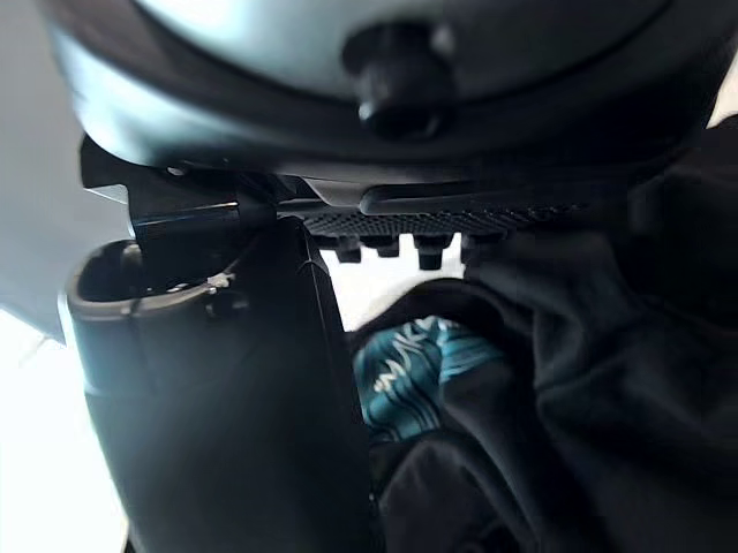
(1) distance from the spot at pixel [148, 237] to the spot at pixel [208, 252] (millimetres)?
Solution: 10 mm
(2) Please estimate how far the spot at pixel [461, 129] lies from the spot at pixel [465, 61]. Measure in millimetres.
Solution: 9 mm
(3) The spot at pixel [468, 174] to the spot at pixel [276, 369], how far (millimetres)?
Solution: 48 mm
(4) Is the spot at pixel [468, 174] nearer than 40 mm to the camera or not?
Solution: no
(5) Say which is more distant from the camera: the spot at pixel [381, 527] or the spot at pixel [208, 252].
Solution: the spot at pixel [381, 527]
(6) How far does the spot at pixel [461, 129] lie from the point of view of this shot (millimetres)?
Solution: 52 mm
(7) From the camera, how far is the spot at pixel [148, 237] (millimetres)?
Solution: 61 mm
